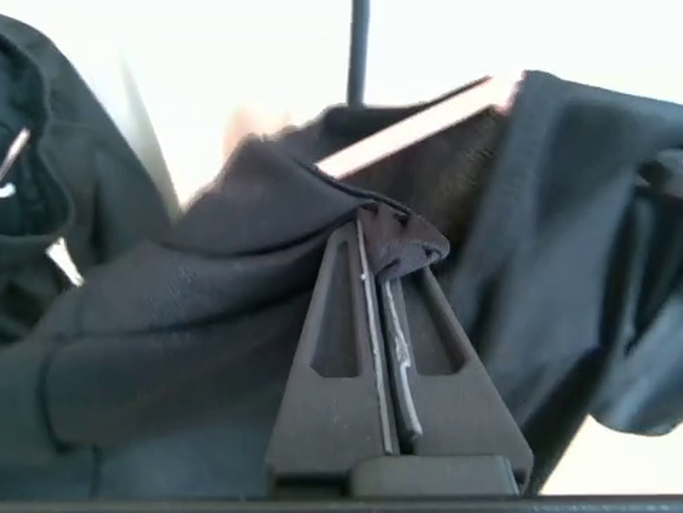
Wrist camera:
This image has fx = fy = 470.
Point (255, 94) or point (56, 163), farther from camera?
point (255, 94)
Point (251, 32) or point (44, 173), farther from camera?
point (251, 32)
Point (229, 110) or point (97, 126), farther from camera?
point (229, 110)
Let me check the distance from point (202, 99) to point (97, 126). (in centimeters) Leave out the unit.
15.2
Could you check if point (202, 99) is closer to the camera than 100cm? Yes or no?
yes
Distance of point (229, 110) relative to point (56, 163) in centimeters? Leave out the unit.
26.6
